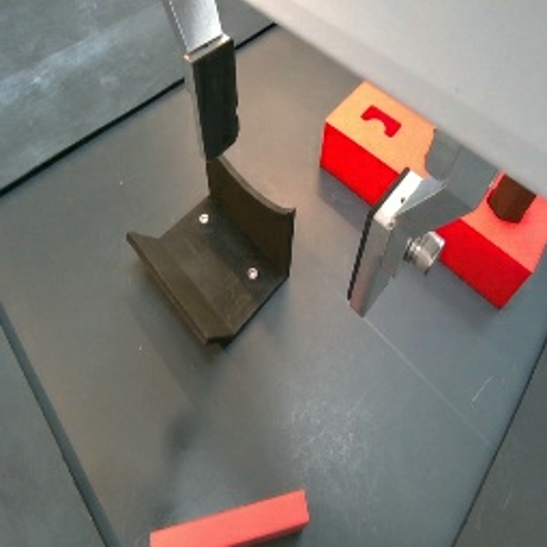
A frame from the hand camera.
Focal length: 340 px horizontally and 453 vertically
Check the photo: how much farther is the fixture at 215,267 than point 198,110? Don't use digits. eighteen centimetres
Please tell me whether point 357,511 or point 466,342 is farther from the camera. point 466,342
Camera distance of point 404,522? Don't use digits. twenty-five centimetres
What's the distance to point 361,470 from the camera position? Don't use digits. twenty-seven centimetres
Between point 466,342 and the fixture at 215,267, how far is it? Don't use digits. twenty-five centimetres
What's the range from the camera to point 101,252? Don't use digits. thirty-five centimetres
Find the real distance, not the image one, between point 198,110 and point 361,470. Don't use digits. twenty-three centimetres
